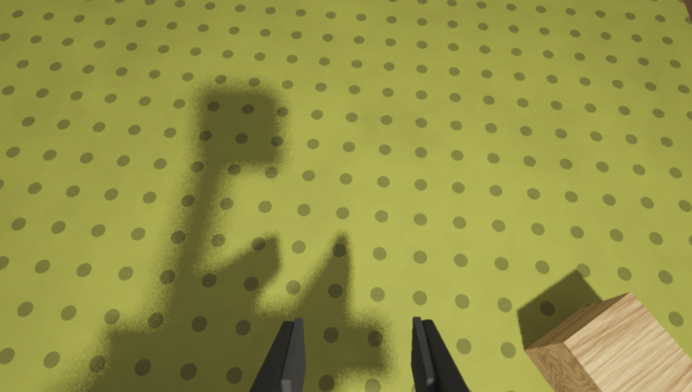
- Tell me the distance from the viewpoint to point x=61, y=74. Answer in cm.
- approximately 30.2 centimeters
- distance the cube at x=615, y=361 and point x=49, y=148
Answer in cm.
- approximately 35.1 centimeters
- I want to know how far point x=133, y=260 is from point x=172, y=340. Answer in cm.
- approximately 5.5 centimeters
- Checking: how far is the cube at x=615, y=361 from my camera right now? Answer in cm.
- approximately 17.8 centimeters
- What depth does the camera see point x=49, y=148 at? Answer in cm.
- approximately 27.5 centimeters
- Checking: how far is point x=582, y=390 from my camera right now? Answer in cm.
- approximately 18.7 centimeters
